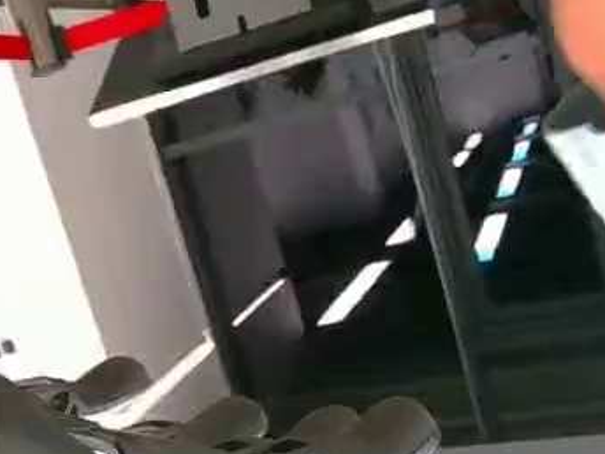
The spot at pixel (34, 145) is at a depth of 307 centimetres.
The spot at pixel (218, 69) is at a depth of 109 centimetres.
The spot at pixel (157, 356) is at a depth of 342 centimetres.
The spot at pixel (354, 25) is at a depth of 109 centimetres.
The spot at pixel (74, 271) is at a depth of 310 centimetres.
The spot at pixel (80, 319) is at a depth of 312 centimetres.
